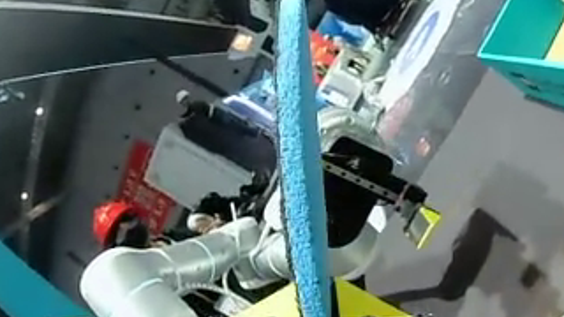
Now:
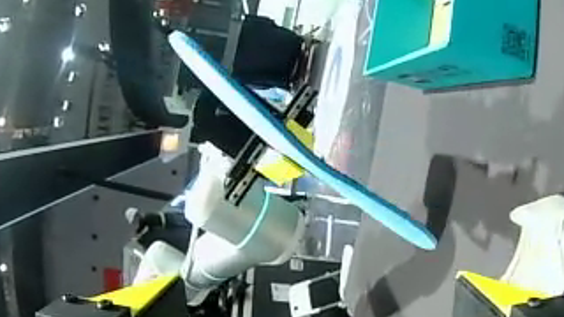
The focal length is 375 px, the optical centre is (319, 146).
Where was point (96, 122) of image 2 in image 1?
[176, 1]
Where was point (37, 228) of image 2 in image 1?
[86, 83]
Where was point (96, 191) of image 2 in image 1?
[154, 65]
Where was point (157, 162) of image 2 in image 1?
[223, 57]
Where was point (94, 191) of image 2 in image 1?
[153, 65]
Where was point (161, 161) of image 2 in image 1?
[227, 57]
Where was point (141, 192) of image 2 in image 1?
[198, 80]
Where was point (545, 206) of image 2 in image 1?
out of view
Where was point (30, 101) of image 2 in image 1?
out of view
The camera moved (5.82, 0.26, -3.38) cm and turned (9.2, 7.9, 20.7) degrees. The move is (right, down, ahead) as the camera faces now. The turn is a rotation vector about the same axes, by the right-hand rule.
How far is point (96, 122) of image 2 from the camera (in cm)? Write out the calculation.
Same point in image 1: (176, 1)
Lens distortion: too large to triangulate
Estimated depth ≈ 691.3 cm
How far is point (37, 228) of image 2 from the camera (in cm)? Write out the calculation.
Same point in image 1: (86, 83)
Lens distortion: too large to triangulate
Estimated depth ≈ 572.2 cm
